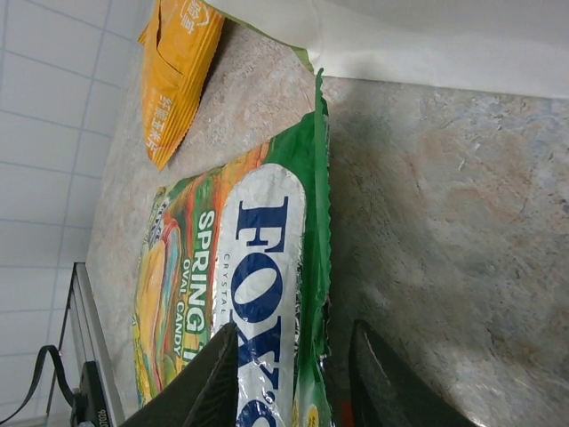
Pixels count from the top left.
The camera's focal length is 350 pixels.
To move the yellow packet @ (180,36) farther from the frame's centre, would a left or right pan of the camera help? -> right
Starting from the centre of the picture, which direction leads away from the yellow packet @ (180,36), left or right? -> right
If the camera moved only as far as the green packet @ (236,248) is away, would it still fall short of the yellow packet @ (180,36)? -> yes
